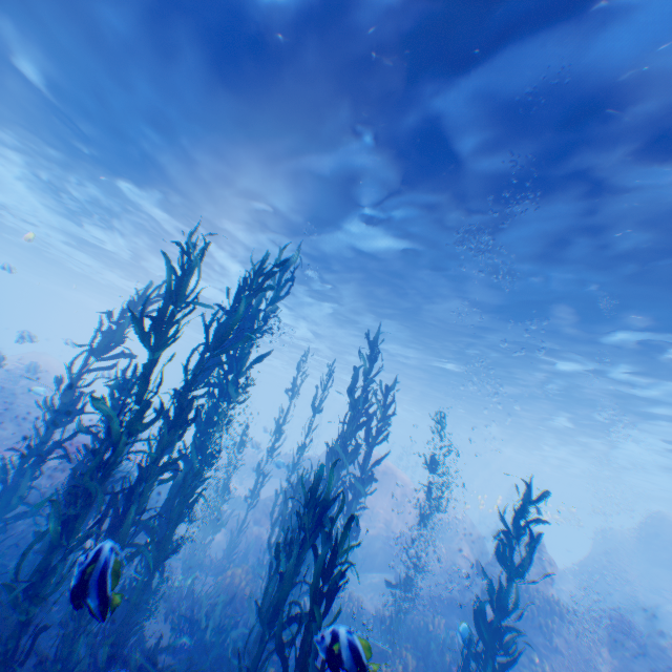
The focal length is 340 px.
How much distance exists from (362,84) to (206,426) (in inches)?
318

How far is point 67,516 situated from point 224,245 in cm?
1508

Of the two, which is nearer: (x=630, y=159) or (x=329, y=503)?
(x=329, y=503)

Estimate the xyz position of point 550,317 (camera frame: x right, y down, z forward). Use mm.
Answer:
(8532, -730, 13352)

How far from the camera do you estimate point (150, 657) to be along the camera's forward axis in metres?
5.25

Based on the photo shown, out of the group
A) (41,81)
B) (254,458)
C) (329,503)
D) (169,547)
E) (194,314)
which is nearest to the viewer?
(329,503)

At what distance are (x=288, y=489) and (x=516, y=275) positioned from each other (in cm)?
1081

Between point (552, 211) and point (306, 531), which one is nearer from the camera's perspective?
point (306, 531)

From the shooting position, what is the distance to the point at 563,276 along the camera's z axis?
427 inches

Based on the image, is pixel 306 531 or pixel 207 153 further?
pixel 207 153

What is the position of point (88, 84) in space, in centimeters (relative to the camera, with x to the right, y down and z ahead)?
(-742, -754, 1008)

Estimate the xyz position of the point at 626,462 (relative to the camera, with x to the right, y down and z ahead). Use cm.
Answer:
(2862, 1247, 3312)

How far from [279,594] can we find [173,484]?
321cm

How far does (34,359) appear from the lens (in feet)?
68.9

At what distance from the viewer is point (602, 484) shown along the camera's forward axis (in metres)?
54.3

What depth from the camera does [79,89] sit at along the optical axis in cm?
1043

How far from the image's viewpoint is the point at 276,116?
8812 millimetres

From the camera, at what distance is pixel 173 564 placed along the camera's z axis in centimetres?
1055

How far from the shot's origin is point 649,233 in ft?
27.2

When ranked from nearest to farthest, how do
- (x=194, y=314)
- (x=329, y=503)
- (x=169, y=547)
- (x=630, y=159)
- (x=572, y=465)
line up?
(x=329, y=503)
(x=169, y=547)
(x=630, y=159)
(x=194, y=314)
(x=572, y=465)

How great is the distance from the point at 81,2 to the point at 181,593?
14161 mm

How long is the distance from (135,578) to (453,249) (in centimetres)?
1197

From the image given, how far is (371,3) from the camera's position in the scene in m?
5.90
